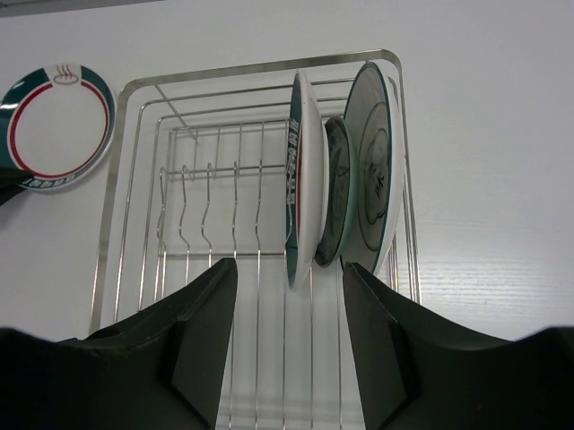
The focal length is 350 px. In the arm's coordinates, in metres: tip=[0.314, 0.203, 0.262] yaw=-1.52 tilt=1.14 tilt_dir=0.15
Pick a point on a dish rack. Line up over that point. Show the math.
Dish rack: pixel (194, 199)
Going straight down, the gripper lands at: (341, 301)
Offset right in the image ≈ -0.187 m
Offset up in the image ≈ 0.136 m
Image right, in the arm's axes = (cos(yaw), sin(yaw)) = (cos(-1.52), sin(-1.52)) = (0.051, -0.999)
Image up, in the arm's axes = (-sin(yaw), cos(yaw)) = (0.999, 0.051)
Move = offset right × image right + offset up × image up = -0.187 × (0.051, -0.999) + 0.136 × (0.999, 0.051) = (0.126, 0.194) m
New position = tip + move = (0.314, 0.203) + (0.126, 0.194) = (0.440, 0.397) m
Distance to move = √(0.126² + 0.194²) = 0.231 m
Lined up already (within 0.02 m)? 0.231 ≥ 0.02, so no
